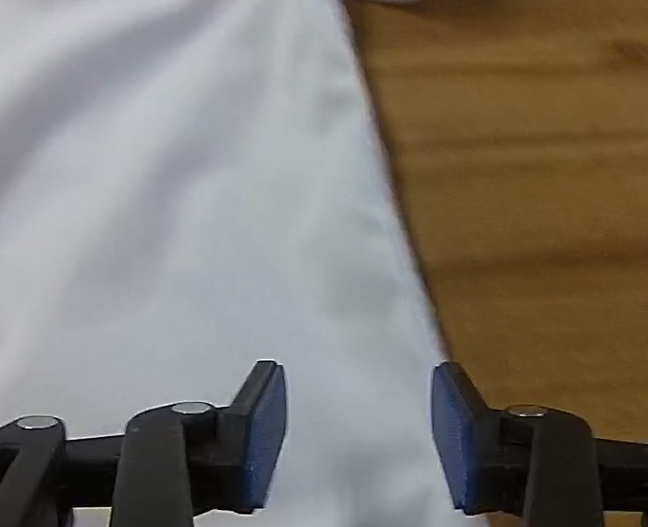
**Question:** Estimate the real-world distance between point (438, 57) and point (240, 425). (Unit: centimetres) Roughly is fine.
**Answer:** 21 cm.

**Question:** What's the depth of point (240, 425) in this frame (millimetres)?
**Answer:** 99 mm.

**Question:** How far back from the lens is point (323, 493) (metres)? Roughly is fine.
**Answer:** 0.20 m.

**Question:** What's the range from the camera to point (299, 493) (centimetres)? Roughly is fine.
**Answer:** 21 cm.

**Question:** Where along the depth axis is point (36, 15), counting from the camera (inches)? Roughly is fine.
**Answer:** 12 in.

